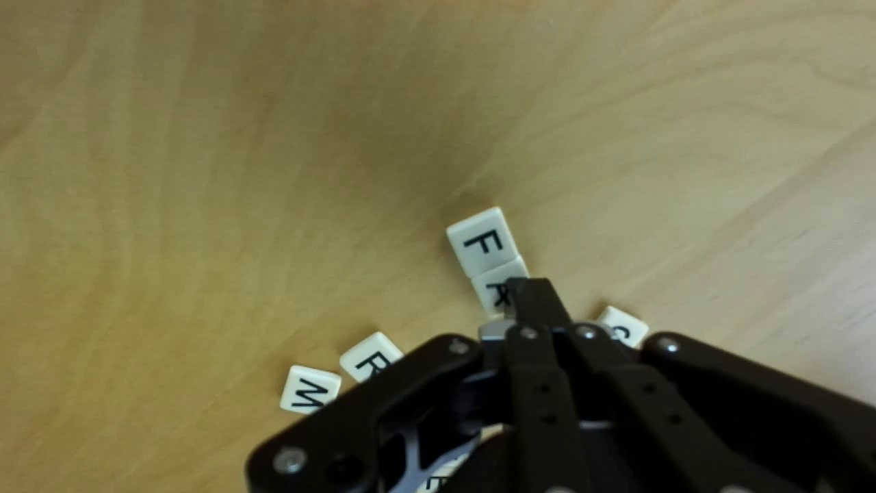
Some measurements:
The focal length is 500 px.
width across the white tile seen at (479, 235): 1.8 centimetres.
